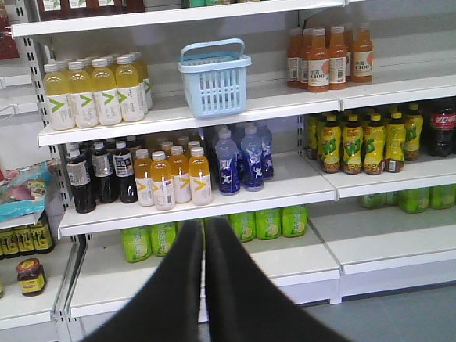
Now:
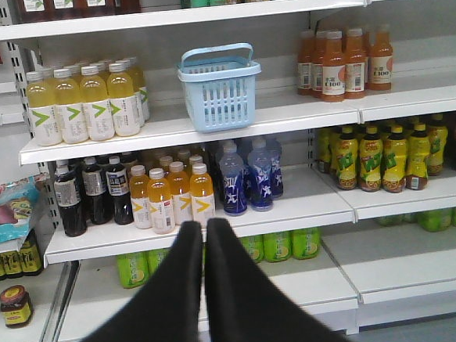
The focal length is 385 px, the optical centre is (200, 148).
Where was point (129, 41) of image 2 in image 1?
[133, 38]
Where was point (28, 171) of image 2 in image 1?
[41, 157]
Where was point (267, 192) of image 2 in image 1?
[258, 174]
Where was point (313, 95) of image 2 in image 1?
[300, 86]
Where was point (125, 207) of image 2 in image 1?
[130, 188]
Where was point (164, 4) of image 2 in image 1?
[166, 4]
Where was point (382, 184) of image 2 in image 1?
[363, 167]
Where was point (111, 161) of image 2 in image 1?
[118, 145]
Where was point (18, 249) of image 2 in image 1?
[34, 225]
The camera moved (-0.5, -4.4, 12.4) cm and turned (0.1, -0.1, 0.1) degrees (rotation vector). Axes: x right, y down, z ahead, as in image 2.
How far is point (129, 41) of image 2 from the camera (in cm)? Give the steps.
Same point in image 1: (133, 38)
Lens distortion: small
Corrected for the turn = (133, 38) rotated by (-0.1, 0.1, -0.1) degrees = (134, 39)
Disparity in x = 134 - 129 = 5 px, too small to triangulate
Depth: about 125.6 cm
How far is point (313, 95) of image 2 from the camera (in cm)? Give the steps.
Same point in image 1: (300, 86)
Lens distortion: small
Corrected for the turn = (300, 86) rotated by (-0.1, 0.1, -0.1) degrees = (301, 86)
Disparity in x = 301 - 313 = -12 px
Pixels from centre = 301 - 200 = 101 px
Depth = (focal length * move right - pixels from centre * move ahead) / disparity = (385 * (-0.5) - 101 * 12.4) / (-12) = (-192.5 - 1252.4) / (-12) = -1444.9 / (-12) = 120.4 cm
